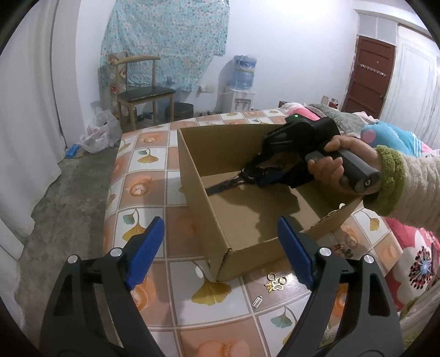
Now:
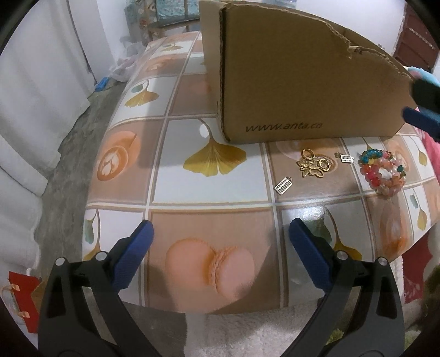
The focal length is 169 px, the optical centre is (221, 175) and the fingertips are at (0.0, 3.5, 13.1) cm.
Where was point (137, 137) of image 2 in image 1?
[149, 278]
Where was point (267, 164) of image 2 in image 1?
[245, 290]
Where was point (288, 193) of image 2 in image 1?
[261, 305]
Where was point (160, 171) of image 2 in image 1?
[176, 304]
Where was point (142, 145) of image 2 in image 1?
[155, 285]
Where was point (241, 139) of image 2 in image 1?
[227, 278]
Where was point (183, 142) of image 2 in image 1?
[186, 282]
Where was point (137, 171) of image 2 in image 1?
[160, 305]
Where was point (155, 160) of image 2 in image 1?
[169, 296]
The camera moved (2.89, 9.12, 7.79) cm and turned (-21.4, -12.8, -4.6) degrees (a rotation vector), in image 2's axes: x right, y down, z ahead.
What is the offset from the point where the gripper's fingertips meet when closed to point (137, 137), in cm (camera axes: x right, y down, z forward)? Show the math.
Same point in image 1: (149, 278)
Lens distortion: too large to triangulate
Depth by eye ≈ 15.7 cm
Right of the camera ≈ -8.7 cm
Down from the camera ≈ -3.9 cm
From the fingertips = (right, down, depth) − fingertips = (-8.7, -3.9, 15.7) − (0.0, 3.5, 13.1) = (-8.7, -7.4, 2.6) cm
Would closing now pinch that exact spot? no
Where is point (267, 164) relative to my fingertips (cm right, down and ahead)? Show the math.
Same point in image 1: (245, 290)
Lens distortion: too large to triangulate
Depth by eye ≈ 14.2 cm
Right of the camera = (x − centre x) × depth ÷ focal length = (267 − 221) × 14.2 ÷ 169 = 3.9 cm
Down from the camera = (y − centre y) × depth ÷ focal length = (164 − 175) × 14.2 ÷ 169 = -0.9 cm
From the fingertips = (right, down, depth) − fingertips = (3.9, -0.9, 14.2) − (0.0, 3.5, 13.1) = (3.9, -4.4, 1.1) cm
Would closing now pinch that exact spot? no
